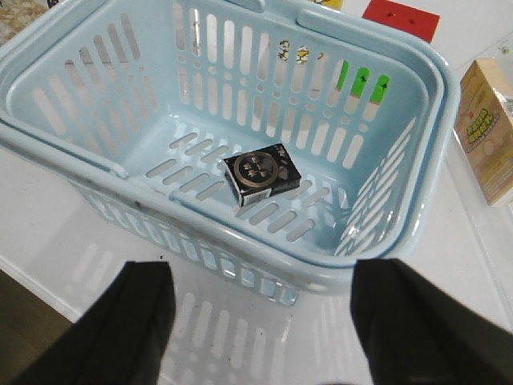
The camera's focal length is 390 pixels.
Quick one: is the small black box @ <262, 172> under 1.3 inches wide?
No
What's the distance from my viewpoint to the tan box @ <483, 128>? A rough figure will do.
18 inches
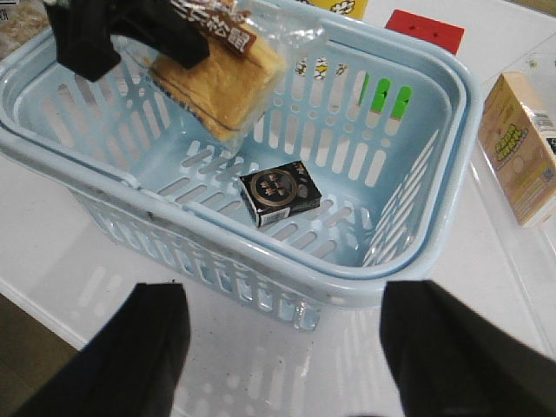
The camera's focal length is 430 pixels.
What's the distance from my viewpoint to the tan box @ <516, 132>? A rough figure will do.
18 inches
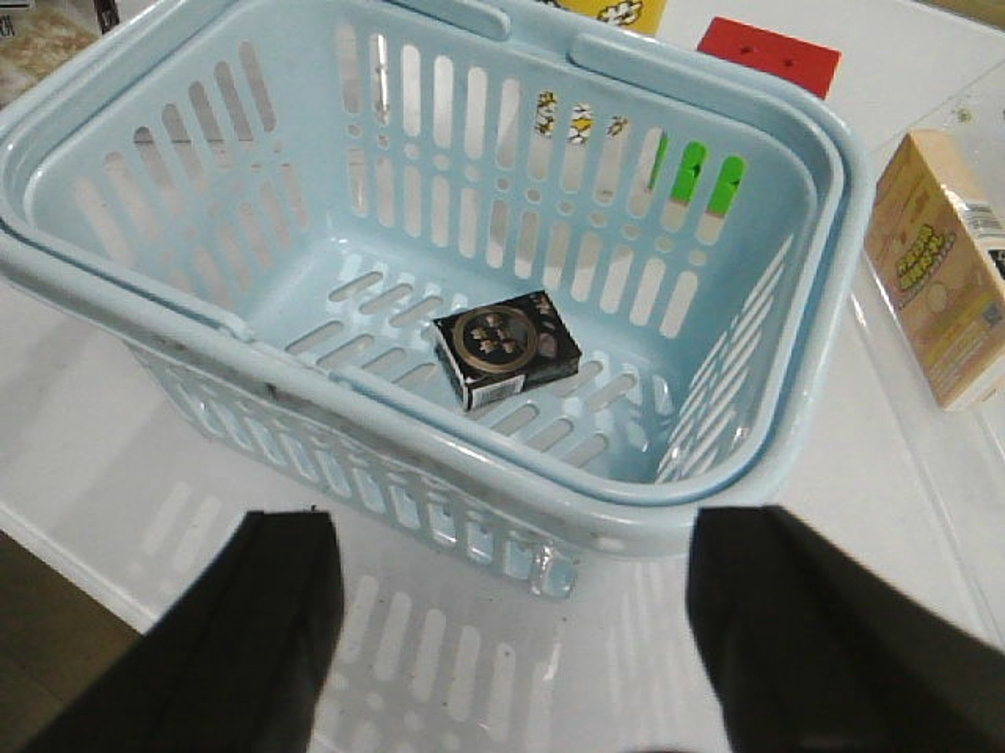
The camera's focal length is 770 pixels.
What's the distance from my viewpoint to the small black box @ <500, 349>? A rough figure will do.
17 inches
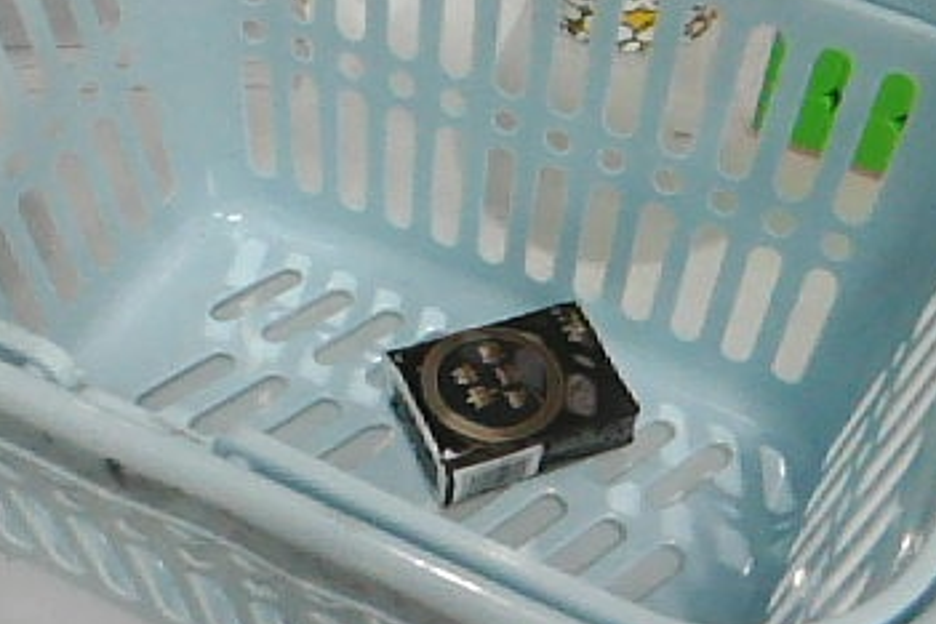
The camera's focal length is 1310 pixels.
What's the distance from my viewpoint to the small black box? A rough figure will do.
17 inches
